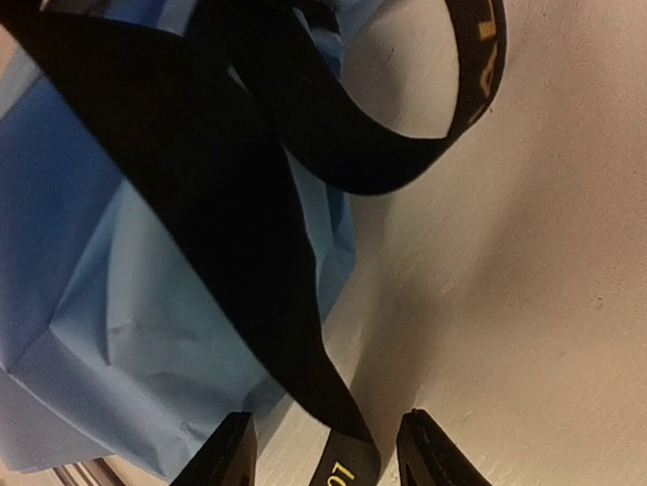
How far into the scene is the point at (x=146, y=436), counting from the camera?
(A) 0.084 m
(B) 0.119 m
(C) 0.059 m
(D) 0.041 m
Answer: B
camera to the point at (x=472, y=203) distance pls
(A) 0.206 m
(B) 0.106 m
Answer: B
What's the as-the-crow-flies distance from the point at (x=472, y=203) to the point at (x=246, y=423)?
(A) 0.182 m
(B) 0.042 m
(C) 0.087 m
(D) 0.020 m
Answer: C
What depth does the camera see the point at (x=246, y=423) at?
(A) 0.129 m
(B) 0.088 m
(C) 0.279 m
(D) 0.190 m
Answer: B
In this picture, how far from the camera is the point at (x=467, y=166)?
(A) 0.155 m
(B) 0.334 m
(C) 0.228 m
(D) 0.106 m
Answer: D
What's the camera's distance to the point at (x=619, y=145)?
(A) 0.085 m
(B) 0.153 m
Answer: A
